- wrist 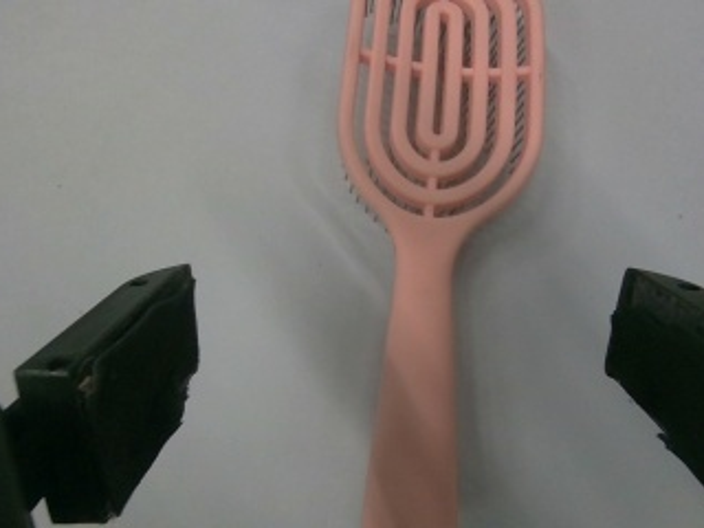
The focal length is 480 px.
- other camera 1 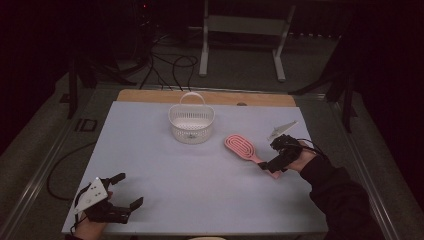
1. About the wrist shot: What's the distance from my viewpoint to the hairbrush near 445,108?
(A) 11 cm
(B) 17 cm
(B) 17 cm
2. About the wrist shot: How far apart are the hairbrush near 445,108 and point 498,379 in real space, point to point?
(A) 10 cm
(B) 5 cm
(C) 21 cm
(A) 10 cm
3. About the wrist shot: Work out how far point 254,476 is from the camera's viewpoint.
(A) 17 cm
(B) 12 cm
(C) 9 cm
(A) 17 cm
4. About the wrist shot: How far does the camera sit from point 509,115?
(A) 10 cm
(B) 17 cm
(B) 17 cm
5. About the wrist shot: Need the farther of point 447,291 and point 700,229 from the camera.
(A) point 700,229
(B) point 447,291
(A) point 700,229
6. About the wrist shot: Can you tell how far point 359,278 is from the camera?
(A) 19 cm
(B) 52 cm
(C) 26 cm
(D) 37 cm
(A) 19 cm
